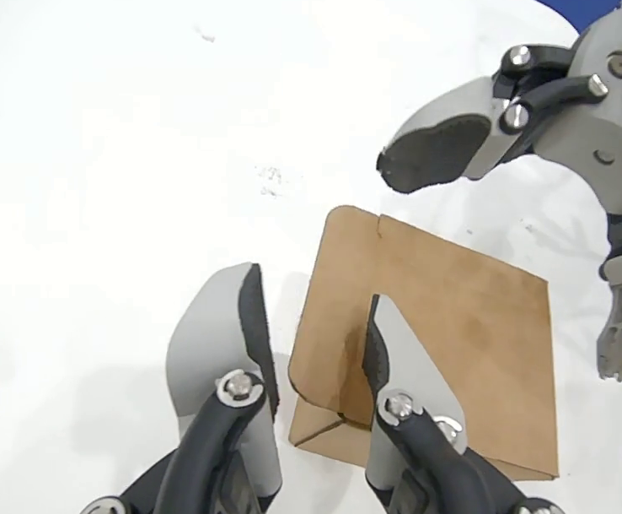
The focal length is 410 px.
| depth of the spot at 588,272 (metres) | 0.293 |
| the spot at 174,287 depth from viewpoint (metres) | 0.214 |
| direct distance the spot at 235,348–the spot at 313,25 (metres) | 0.351 |
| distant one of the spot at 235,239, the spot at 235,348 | spot at 235,239 |
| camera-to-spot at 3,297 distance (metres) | 0.191 |
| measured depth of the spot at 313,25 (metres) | 0.362 |
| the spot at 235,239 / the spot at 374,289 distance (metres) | 0.119 |
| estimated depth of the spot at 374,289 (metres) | 0.141 |
